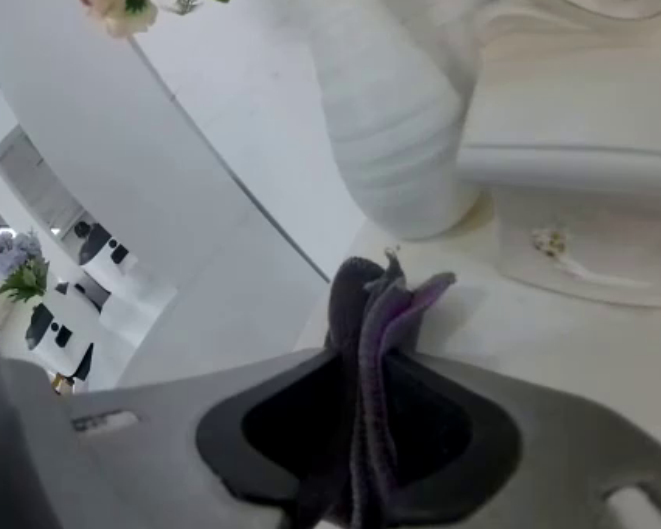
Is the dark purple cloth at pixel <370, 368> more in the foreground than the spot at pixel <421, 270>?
Yes.

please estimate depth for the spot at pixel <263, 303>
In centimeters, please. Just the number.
55.4

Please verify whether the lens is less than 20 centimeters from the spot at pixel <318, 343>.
Yes.

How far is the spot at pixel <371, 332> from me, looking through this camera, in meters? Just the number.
0.104

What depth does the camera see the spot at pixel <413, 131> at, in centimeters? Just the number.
10.2

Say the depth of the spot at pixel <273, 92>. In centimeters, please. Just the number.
24.8

